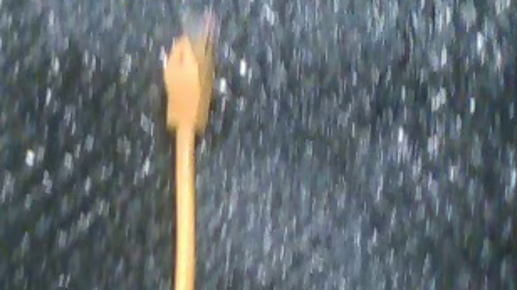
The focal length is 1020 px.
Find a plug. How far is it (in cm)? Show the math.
Position in the image: (188, 81)
Endpoints: (184, 130), (192, 22)
Size in pixels = √((192 - 184)² + (130 - 22)²) = 108 px
Actual size ≈ 3.6 cm
Depth = focal length × actual size / size in pixels = 1020 × 3.6 / 108 = 34.0 cm
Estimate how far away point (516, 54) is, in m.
0.342
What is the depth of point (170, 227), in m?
0.340
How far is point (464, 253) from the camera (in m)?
0.341
